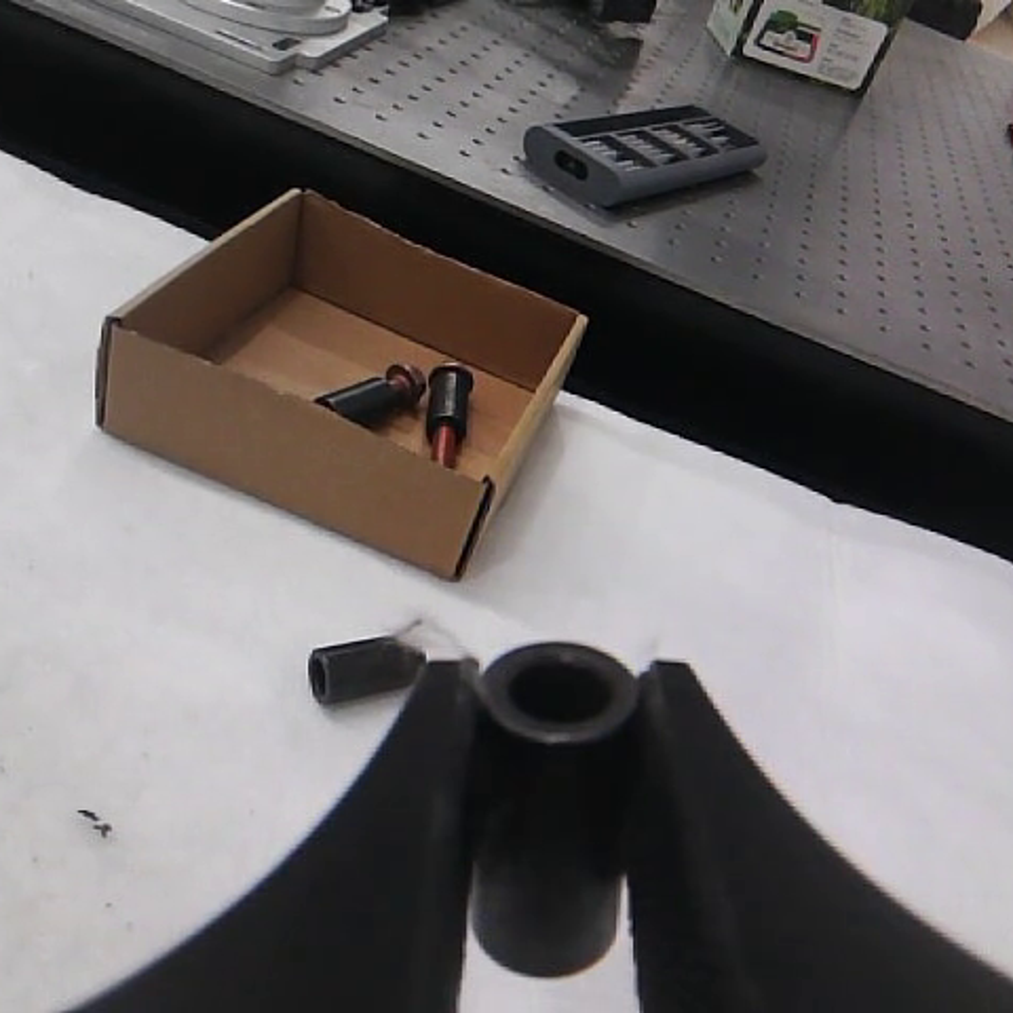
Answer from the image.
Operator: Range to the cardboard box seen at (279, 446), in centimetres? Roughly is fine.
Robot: 38
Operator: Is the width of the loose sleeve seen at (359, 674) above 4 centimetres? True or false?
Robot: False
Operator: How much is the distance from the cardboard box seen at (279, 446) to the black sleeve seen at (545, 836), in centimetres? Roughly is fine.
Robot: 29
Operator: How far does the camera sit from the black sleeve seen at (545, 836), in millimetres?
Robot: 106
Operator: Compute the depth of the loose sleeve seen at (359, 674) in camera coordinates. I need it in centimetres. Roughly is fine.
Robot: 33
